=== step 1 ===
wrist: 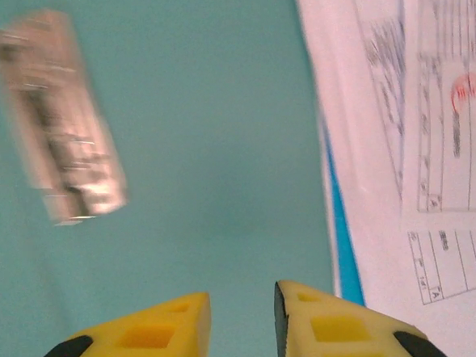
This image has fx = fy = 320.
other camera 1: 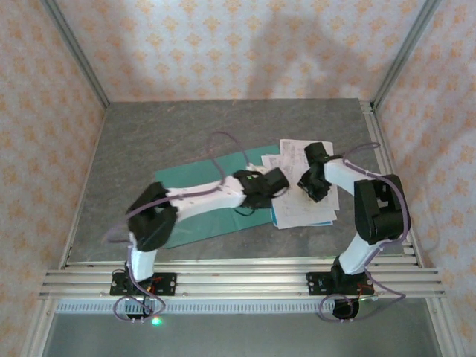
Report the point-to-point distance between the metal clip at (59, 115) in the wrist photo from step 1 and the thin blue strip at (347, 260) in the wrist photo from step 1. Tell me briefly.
About 15.8 centimetres apart.
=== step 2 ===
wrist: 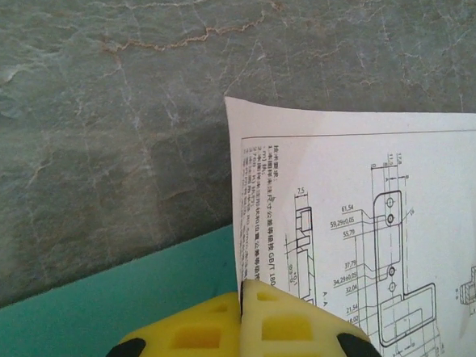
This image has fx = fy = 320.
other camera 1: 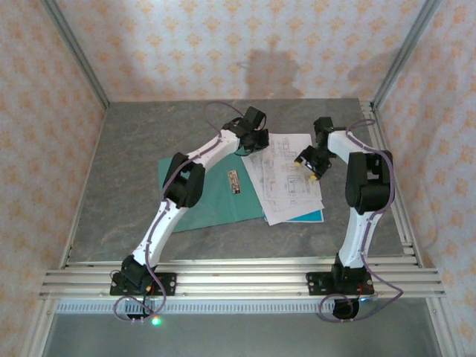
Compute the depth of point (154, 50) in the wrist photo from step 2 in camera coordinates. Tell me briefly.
10.3 centimetres.
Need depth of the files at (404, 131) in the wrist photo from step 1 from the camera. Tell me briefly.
Roughly 16.0 centimetres from the viewpoint.
